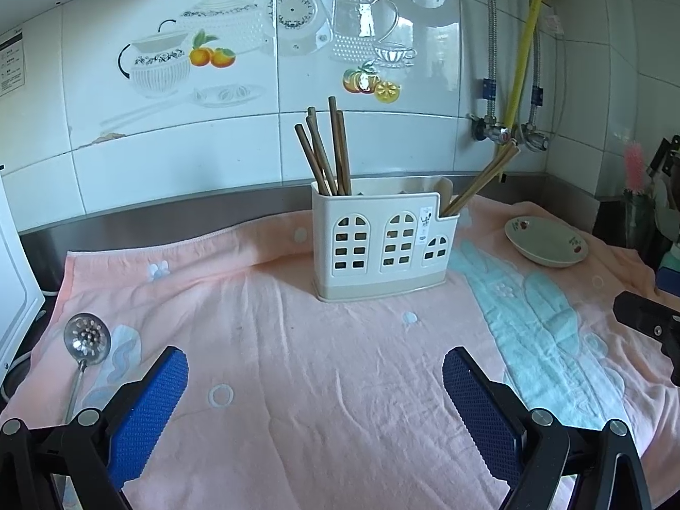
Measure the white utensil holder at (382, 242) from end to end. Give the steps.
Physical span ~ 15.7 cm
Edge pixels: (384, 178), (387, 295)
Span in pixels = sqrt((387 - 384)**2 + (295 - 178)**2) = 117 px
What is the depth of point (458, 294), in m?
0.417
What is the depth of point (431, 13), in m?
0.394
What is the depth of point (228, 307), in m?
0.399
